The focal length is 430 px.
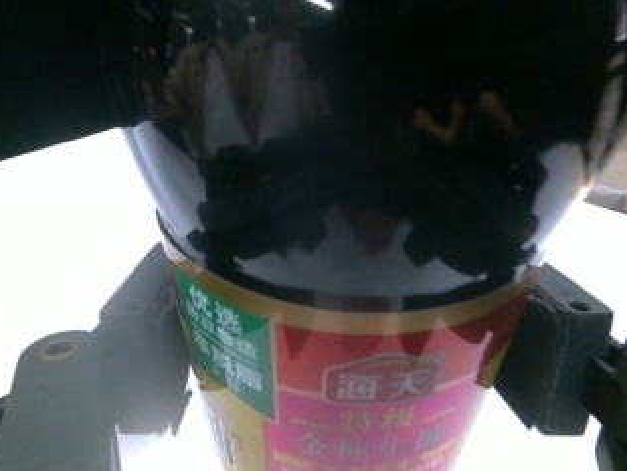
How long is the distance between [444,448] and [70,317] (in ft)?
0.69

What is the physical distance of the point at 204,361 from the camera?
69 mm

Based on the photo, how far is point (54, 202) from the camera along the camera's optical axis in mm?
320

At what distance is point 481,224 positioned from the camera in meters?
0.05

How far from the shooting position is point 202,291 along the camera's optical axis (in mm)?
59

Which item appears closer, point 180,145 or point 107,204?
point 180,145

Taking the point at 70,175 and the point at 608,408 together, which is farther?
the point at 70,175

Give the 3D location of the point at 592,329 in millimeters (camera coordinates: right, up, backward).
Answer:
(46, -15, -72)

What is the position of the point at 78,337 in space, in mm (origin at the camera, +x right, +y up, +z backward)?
(-37, -16, -66)

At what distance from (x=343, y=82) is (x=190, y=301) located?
0.130ft

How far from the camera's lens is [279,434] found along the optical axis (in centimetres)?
6.7

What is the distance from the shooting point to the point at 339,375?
0.06m

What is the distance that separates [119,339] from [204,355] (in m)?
0.01

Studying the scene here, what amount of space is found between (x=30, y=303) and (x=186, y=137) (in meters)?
0.24

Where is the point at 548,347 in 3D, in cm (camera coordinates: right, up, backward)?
(4.0, -1.9, -7.5)

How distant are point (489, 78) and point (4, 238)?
1.079 ft

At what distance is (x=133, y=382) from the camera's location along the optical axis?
0.07 metres

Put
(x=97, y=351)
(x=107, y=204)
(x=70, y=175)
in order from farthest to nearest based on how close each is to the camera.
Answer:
(x=70, y=175)
(x=107, y=204)
(x=97, y=351)

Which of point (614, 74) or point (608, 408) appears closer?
point (614, 74)

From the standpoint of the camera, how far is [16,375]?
0.06 metres

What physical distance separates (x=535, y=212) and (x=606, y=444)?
0.04 m

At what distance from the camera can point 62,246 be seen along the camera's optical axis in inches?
10.78

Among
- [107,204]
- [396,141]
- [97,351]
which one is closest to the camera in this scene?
[396,141]
